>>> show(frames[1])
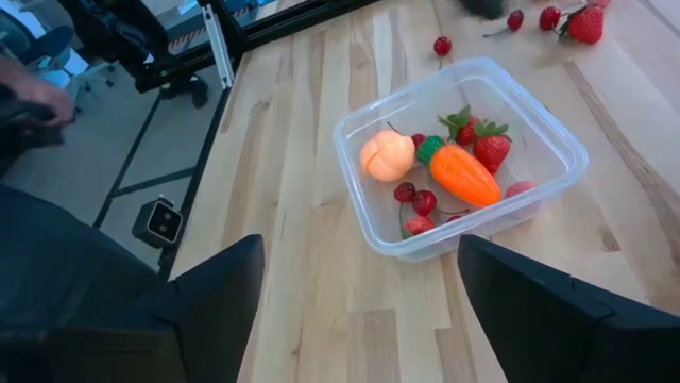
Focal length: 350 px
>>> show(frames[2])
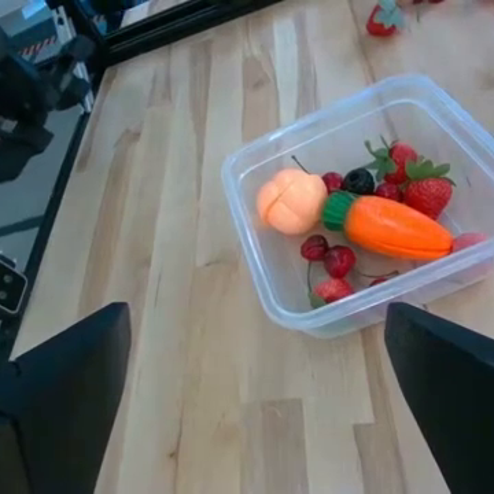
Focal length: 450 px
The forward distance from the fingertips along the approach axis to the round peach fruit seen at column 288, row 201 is 9.1 inches.
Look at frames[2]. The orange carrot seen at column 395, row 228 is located 8.5 inches from the end effector's fingertips.
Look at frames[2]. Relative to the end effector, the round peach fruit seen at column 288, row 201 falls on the right.
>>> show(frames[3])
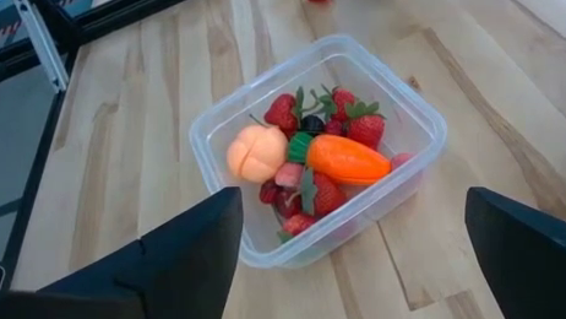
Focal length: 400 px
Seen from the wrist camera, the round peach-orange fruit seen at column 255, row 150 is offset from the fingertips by 2.9 inches left.
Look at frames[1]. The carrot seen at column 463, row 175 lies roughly 8.5 inches from the fingertips.
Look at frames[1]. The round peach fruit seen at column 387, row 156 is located 9.3 inches from the end effector's fingertips.
